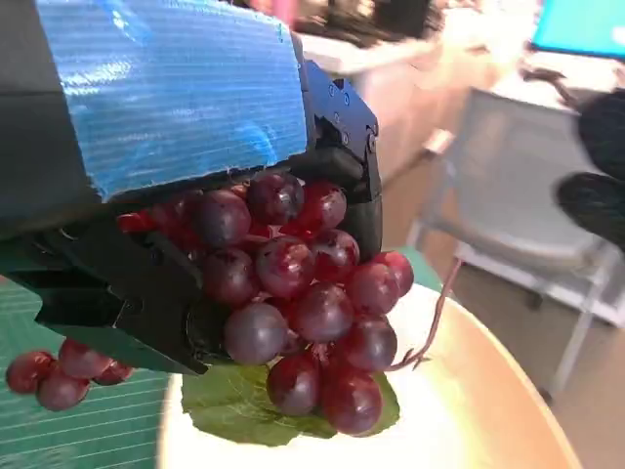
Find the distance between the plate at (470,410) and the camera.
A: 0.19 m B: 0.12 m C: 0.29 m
C: 0.29 m
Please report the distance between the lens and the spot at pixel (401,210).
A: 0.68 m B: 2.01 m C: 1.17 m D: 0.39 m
B: 2.01 m
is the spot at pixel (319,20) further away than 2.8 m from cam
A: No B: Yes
A: No
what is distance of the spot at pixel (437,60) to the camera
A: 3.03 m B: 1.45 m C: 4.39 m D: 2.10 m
D: 2.10 m
